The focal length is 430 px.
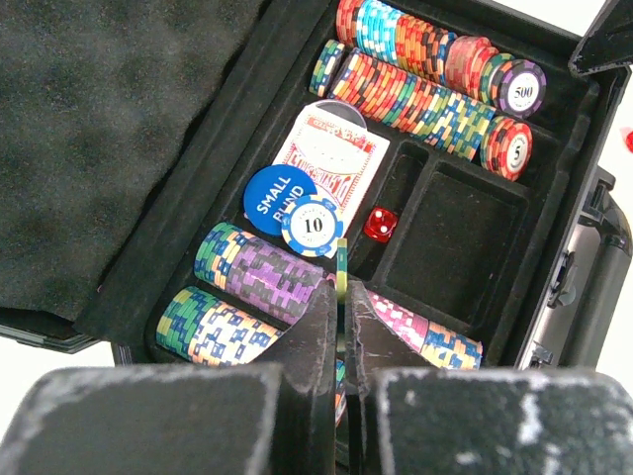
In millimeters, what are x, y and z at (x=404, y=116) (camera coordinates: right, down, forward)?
(59, -81, 281)

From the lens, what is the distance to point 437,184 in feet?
0.974

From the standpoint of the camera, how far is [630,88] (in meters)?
0.315

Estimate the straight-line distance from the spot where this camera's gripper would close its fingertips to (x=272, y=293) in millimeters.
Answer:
110

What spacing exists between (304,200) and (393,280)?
0.258 feet

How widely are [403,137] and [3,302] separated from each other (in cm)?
24.7

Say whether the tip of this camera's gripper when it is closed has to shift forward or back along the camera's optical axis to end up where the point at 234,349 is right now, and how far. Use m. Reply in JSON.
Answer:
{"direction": "forward", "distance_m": 0.095}

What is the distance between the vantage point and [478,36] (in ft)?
0.945

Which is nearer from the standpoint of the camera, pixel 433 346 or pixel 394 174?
pixel 433 346

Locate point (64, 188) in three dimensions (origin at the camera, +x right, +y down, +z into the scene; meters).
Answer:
(-0.133, -0.026, 0.234)

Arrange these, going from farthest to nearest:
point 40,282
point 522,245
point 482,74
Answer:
point 482,74, point 522,245, point 40,282

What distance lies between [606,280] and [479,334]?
3.78 inches

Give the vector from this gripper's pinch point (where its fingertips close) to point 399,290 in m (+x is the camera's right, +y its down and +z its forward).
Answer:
(0.045, 0.016, 0.128)

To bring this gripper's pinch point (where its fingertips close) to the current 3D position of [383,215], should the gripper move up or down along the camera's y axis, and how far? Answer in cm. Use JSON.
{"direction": "up", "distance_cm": 3.3}

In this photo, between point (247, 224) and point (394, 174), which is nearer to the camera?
point (247, 224)

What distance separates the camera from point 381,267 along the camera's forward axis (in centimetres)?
27.3

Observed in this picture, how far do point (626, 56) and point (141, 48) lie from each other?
28.5 cm

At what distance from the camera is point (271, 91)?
0.281 m

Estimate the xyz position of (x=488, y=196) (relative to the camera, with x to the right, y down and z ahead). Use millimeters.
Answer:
(122, -29, 293)

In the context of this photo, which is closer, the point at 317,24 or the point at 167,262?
the point at 167,262

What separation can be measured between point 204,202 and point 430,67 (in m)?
0.179

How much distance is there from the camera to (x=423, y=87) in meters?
0.277

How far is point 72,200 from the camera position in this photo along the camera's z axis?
0.237 metres

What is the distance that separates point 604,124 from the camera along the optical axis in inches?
10.17

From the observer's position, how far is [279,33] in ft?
0.916

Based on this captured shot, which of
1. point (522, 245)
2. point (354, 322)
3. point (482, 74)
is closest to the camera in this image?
point (354, 322)

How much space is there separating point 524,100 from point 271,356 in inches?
11.44
